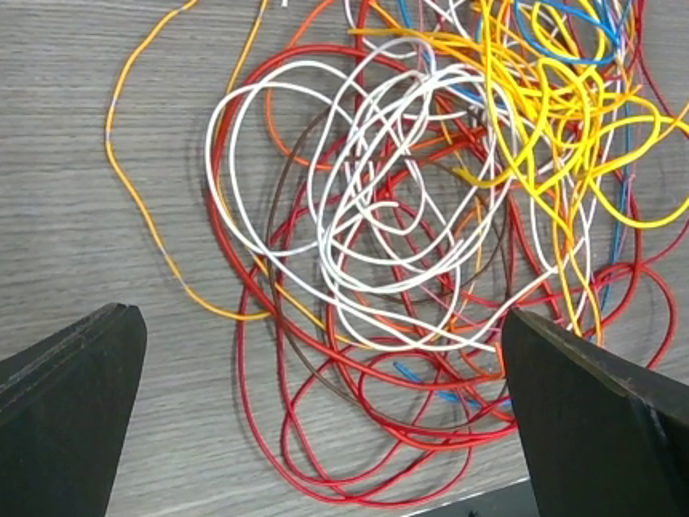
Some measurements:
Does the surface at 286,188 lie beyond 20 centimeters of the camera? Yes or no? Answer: yes
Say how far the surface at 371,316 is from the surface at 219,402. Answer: 7.4 centimeters or so.
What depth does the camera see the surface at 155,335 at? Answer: Looks like 23.7 centimeters.
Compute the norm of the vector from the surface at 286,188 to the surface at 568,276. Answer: Around 15.9 centimeters, point to point.
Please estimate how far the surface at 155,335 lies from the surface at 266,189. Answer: Just about 7.3 centimeters.
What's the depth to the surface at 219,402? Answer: Somewhere near 24.6 centimeters.
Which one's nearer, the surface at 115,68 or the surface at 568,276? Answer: Going with the surface at 115,68.
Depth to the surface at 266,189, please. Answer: Approximately 25.9 centimeters.
